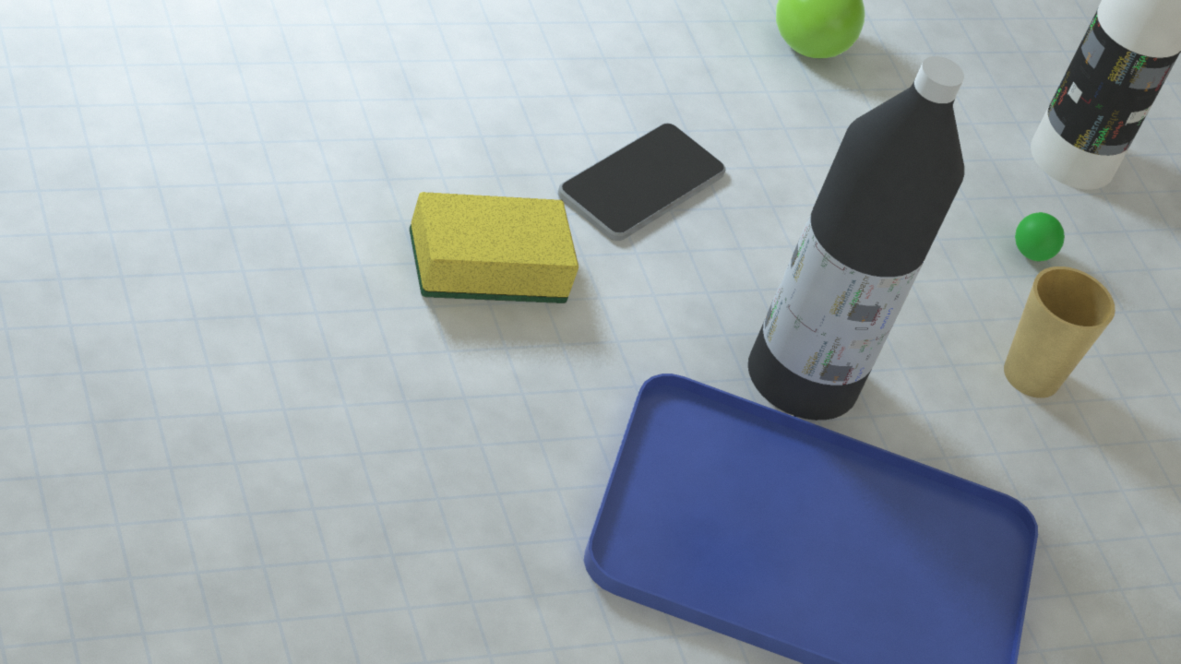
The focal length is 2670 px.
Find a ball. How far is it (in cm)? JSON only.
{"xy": [1039, 236], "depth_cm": 215.0}
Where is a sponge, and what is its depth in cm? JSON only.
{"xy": [493, 248], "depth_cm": 197.0}
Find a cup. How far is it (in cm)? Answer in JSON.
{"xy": [1056, 329], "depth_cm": 200.4}
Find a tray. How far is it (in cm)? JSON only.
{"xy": [806, 537], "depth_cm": 190.1}
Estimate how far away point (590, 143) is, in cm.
214.0
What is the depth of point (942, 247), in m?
2.161
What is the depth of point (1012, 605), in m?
1.906
